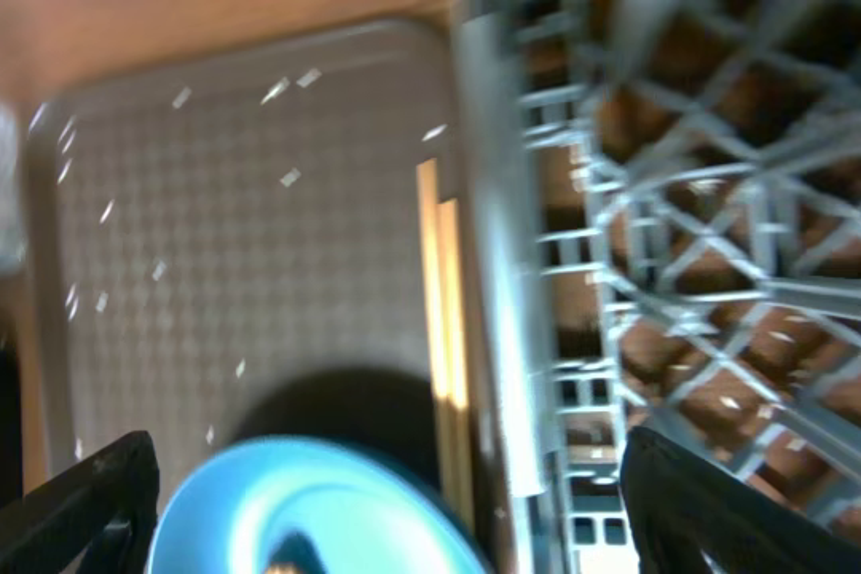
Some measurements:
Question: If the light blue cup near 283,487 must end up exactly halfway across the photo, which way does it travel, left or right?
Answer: right

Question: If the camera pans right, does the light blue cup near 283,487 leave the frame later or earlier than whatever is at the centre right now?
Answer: earlier

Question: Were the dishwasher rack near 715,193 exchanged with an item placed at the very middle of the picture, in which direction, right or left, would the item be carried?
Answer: right

